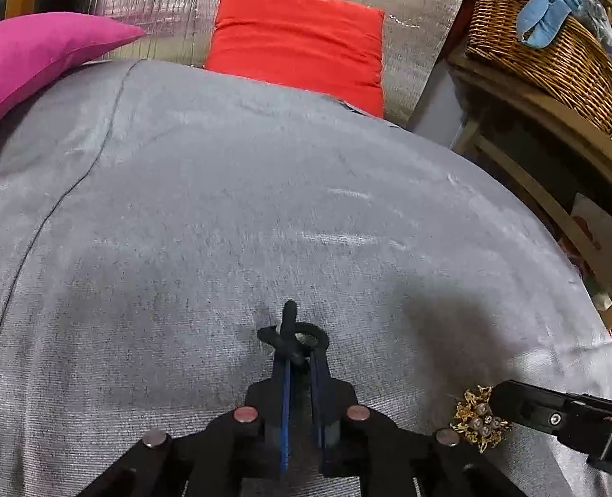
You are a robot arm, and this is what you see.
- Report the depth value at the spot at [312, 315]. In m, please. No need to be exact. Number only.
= 0.15
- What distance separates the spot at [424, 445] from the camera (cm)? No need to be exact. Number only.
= 6
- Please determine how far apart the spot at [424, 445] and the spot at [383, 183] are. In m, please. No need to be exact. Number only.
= 0.27
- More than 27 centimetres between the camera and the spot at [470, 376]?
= Nope
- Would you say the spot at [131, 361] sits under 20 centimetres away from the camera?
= Yep
